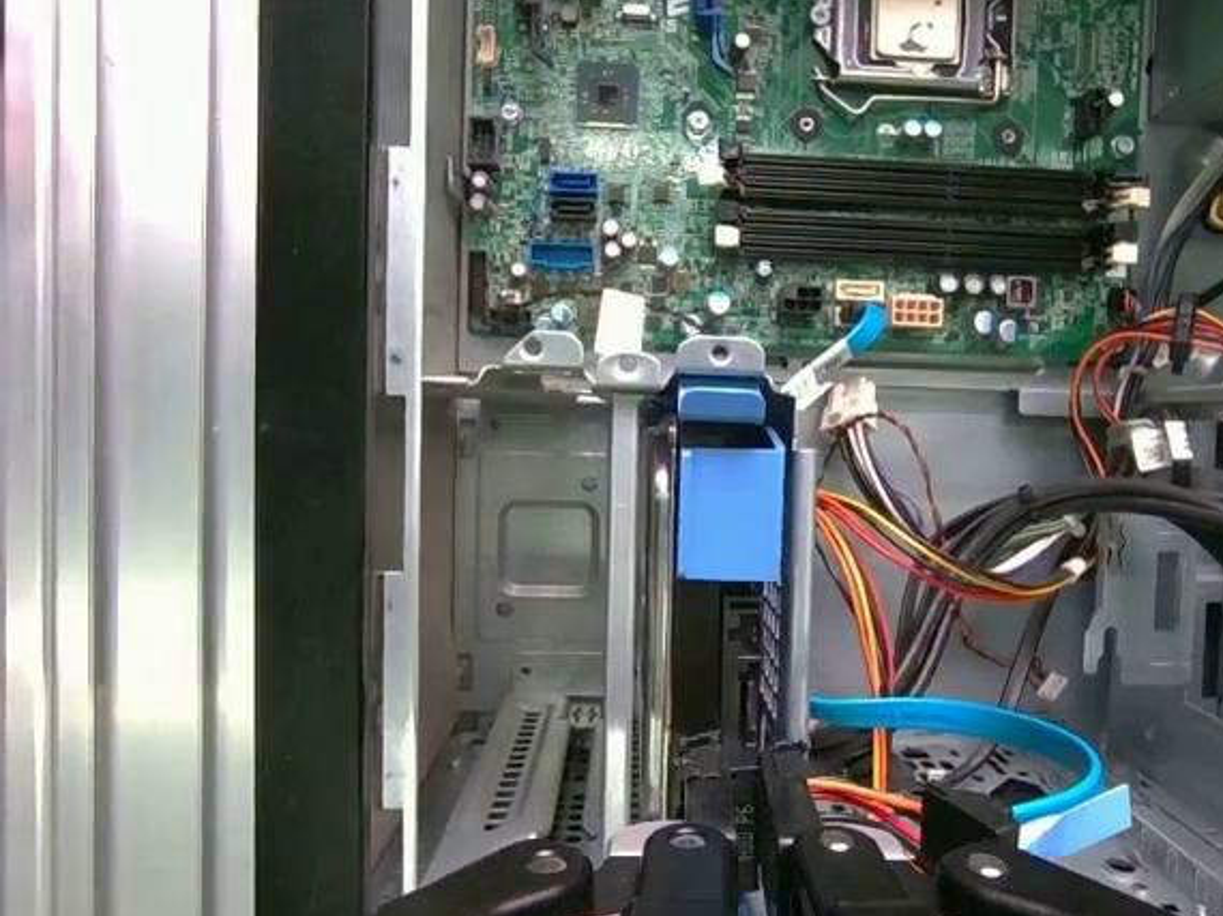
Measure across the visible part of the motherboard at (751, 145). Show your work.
Actual span ≈ 24.7 cm
Endpoints: (468, 145), (1136, 145)
Span in pixels = 1136 - 468 = 668 px
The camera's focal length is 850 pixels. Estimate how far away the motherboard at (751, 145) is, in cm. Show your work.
Distance from the camera = focal length * actual span / span in pixels = 850 * 24.7 / 668 = 31.4 cm
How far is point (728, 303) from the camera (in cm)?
30.7
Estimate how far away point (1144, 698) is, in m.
0.31
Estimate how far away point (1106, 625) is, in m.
0.28
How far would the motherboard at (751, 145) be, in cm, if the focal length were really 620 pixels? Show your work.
Distance from the camera = focal length * actual span / span in pixels = 620 * 24.7 / 668 = 22.9 cm
